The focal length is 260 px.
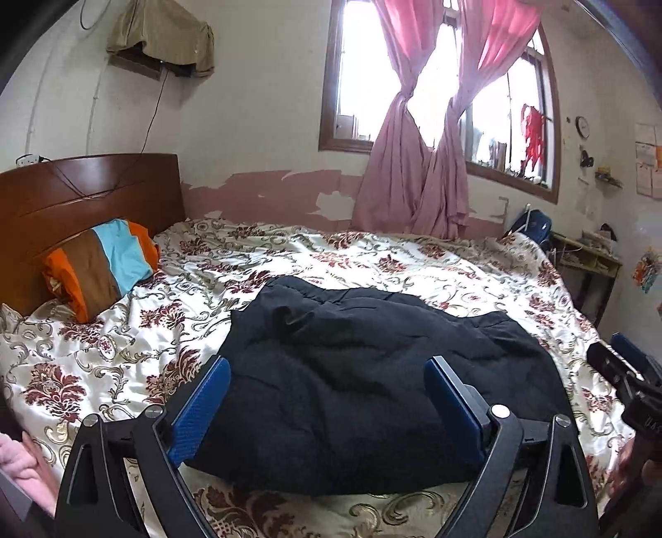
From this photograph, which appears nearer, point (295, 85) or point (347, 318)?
point (347, 318)

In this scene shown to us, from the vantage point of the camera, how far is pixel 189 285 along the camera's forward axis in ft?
2.496

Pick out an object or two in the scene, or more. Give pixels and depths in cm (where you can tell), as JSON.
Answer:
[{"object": "striped pillow", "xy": [104, 265]}, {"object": "wooden headboard", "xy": [83, 190]}, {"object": "folded black garment", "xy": [372, 373], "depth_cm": 26.1}, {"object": "bed", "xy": [372, 257]}]

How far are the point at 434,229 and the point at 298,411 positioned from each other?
4.505 ft

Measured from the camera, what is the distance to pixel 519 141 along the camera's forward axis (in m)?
1.176

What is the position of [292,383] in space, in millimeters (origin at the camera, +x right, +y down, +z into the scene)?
(-36, 102, 260)

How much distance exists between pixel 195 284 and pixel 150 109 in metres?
1.065

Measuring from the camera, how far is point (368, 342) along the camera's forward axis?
0.965 feet

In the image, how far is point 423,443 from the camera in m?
0.201

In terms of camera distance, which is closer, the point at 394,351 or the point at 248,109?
the point at 394,351

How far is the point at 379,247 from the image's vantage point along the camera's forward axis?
3.630 ft

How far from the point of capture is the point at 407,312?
33.9 cm

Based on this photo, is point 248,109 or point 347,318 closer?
point 347,318

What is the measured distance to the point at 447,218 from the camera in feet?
4.310

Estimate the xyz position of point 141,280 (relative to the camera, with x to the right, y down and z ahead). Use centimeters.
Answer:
(-65.5, -2.8, 73.2)

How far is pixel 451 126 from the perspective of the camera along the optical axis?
1145mm

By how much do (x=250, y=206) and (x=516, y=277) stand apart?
1528mm

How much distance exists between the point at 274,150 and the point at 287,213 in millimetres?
383
